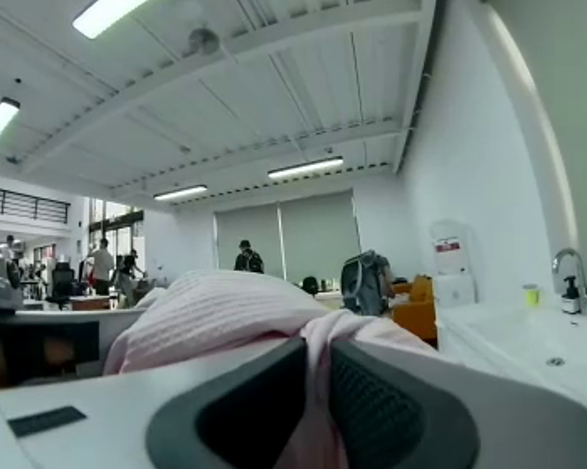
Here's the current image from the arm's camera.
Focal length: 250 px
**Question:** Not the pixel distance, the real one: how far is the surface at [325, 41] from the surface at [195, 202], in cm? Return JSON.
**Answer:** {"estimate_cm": 456.4}

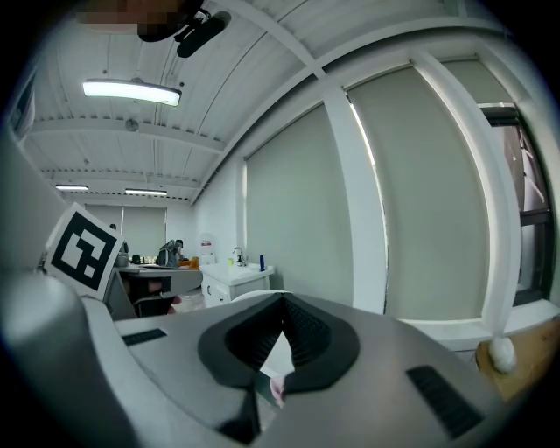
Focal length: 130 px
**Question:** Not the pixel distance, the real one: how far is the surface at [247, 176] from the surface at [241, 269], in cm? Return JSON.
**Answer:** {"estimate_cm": 147.5}

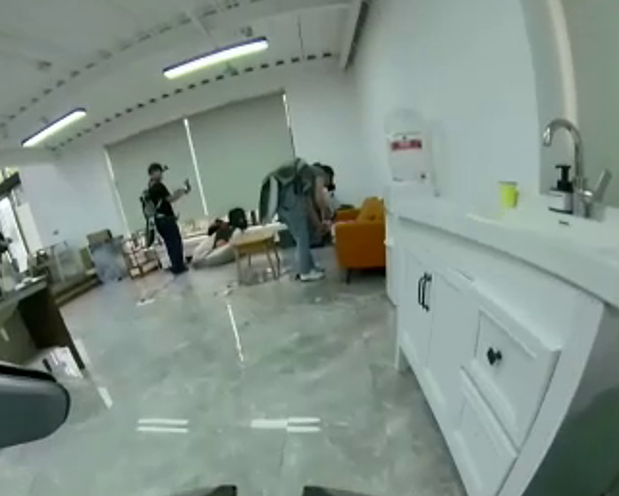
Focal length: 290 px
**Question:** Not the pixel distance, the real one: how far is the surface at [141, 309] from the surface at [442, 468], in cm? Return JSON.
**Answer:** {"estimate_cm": 313.3}

